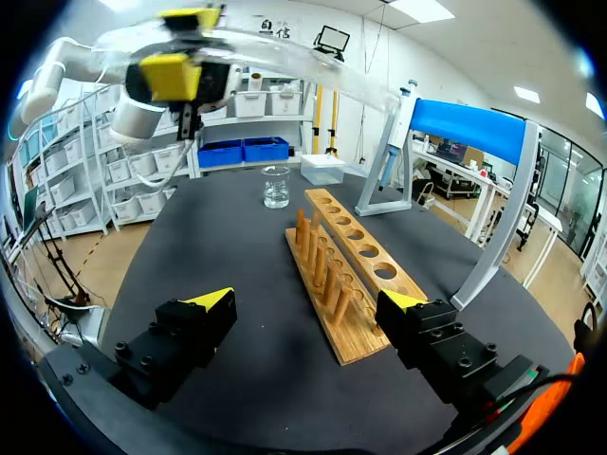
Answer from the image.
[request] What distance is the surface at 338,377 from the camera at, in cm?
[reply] ~14.7 cm
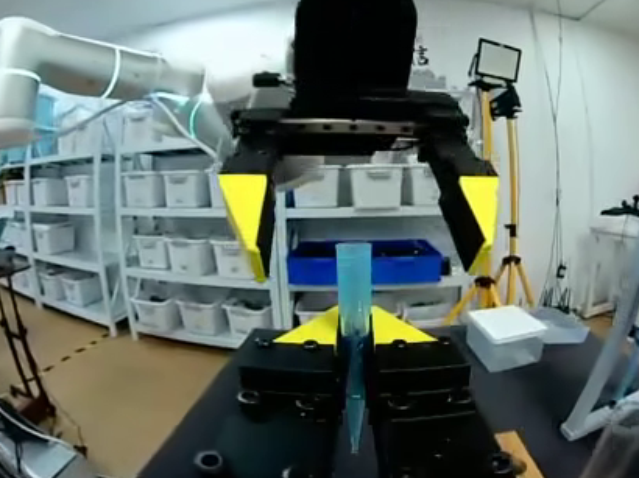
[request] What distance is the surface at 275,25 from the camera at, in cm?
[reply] ~217.8 cm
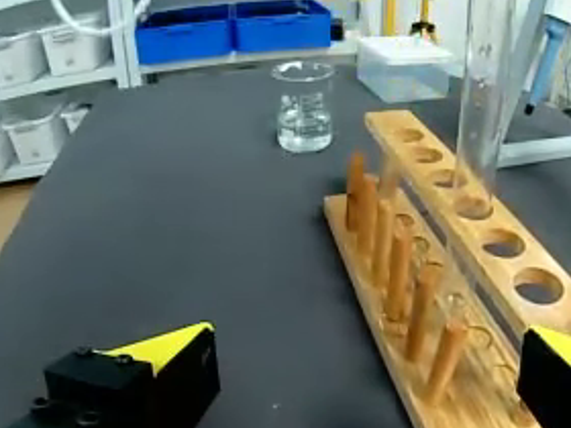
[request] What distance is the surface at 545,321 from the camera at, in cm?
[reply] ~13.5 cm
